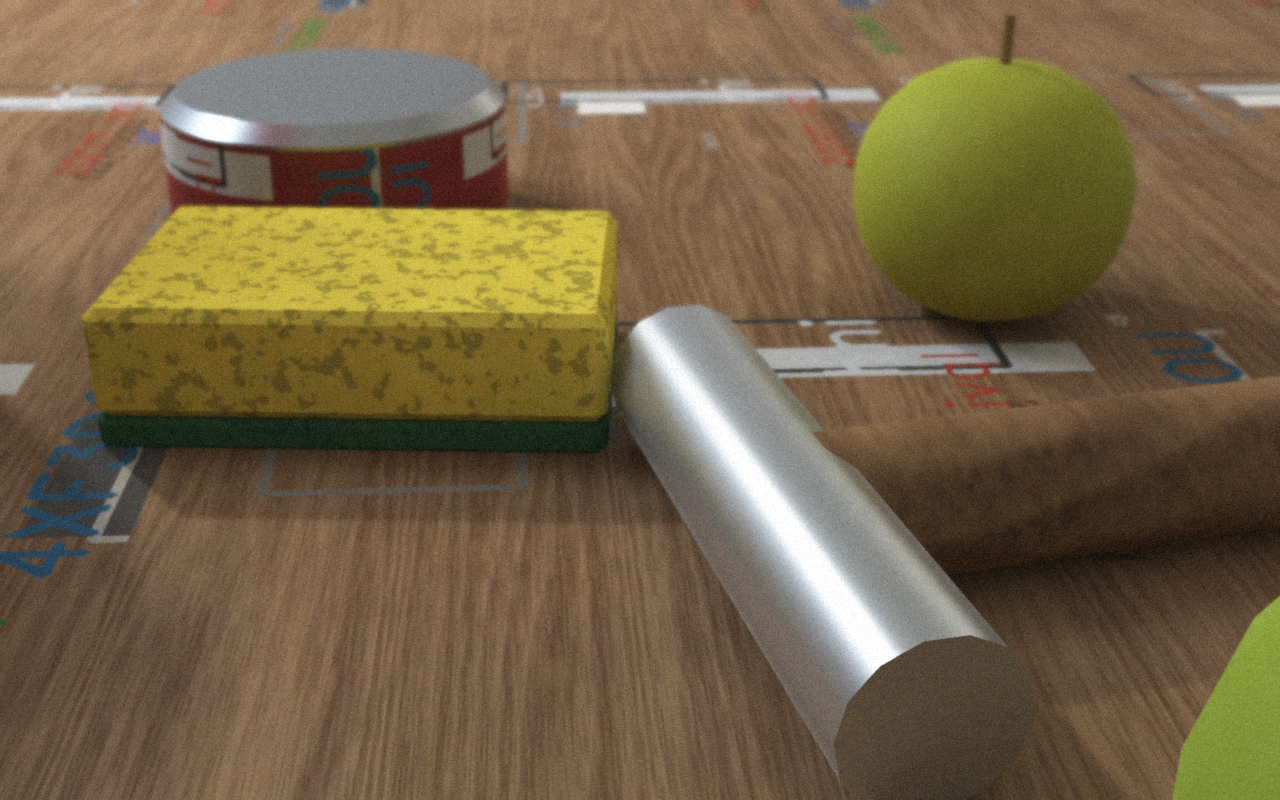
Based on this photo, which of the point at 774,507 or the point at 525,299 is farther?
the point at 525,299

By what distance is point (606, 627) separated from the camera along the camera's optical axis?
23.9 cm

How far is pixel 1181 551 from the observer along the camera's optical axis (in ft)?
0.856

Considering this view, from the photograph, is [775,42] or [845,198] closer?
[845,198]

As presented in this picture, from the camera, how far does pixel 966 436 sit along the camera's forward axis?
0.242 m

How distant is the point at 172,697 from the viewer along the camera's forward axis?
0.223m

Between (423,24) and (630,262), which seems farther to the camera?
(423,24)

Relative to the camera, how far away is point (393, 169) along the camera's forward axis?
0.367 meters

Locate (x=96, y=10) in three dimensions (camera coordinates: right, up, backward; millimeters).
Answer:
(-220, 158, -644)

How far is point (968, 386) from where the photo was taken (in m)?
0.319

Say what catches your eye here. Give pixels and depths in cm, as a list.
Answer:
- can [337,133]: 36.2 cm

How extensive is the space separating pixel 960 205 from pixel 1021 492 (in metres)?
0.096

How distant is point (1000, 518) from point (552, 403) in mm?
86

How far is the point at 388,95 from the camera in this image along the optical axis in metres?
0.386

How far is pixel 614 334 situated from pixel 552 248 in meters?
0.023

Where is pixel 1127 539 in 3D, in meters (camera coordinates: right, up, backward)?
(0.076, -0.022, -0.250)

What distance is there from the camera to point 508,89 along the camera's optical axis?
20.95 inches

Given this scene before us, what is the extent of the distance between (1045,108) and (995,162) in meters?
0.016
